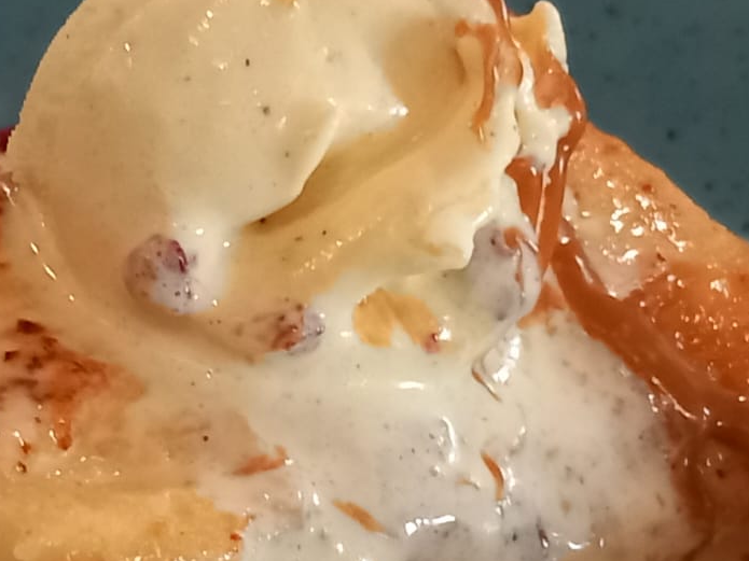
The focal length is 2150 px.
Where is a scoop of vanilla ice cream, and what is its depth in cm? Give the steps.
Position in the image: (267, 124)
Edge pixels: (9, 160), (563, 114)
Apparent span = √((563 - 9)² + (160 - 114)²) = 556 px
True span ≈ 5.7 cm
Distance = focal length × true span / apparent span = 2150 × 5.7 / 556 = 22.0 cm
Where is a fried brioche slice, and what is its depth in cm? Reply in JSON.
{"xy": [98, 476], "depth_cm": 21.0}
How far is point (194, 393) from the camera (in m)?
0.218
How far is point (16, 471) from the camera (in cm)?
20.8
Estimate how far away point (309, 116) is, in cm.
21.5
